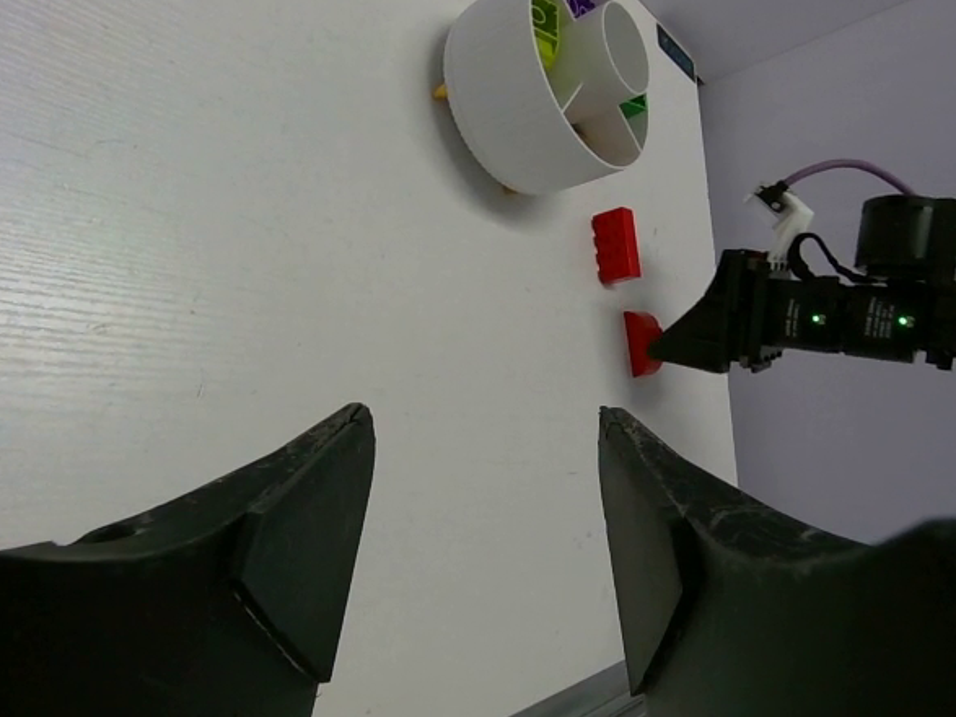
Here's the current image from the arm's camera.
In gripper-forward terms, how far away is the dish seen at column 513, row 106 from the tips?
12 in
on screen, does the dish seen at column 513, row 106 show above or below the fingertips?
above
